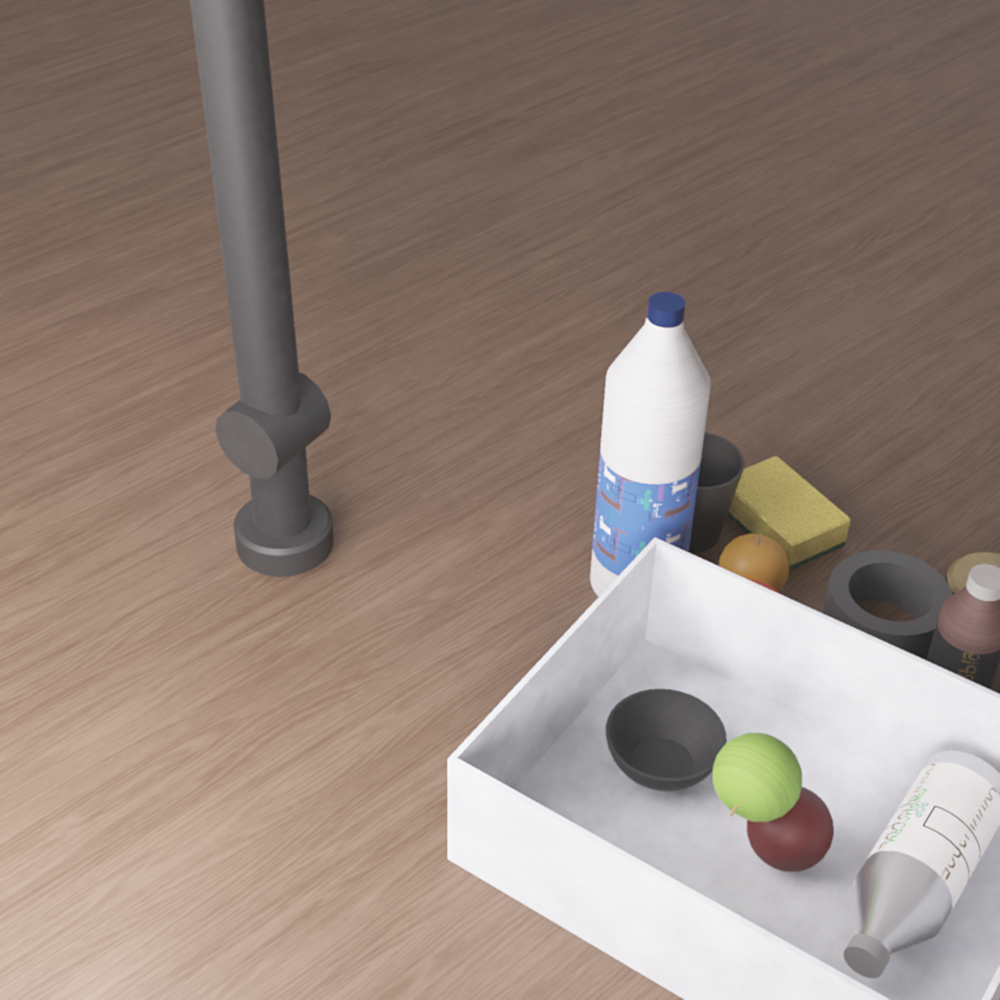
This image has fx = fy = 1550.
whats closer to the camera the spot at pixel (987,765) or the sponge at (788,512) the spot at pixel (987,765)
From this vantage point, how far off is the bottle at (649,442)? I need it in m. around 1.30 metres
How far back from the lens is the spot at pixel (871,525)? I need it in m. around 1.53 metres
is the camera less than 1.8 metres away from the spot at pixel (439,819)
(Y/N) Y
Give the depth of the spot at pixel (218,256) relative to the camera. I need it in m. around 1.88 metres
